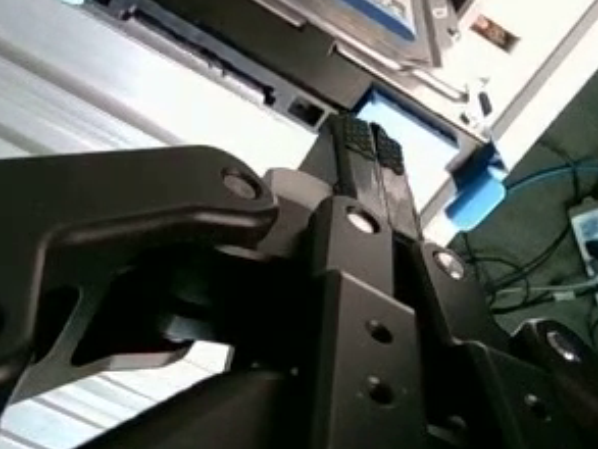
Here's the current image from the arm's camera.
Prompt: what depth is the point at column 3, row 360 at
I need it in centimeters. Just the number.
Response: 7.0

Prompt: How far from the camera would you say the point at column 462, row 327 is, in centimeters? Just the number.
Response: 11.2

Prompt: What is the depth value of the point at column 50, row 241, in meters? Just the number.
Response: 0.086

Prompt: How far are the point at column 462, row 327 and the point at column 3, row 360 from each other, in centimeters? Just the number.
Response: 6.4

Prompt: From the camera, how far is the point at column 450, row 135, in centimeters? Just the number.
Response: 19.9

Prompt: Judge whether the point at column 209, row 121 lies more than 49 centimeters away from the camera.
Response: no

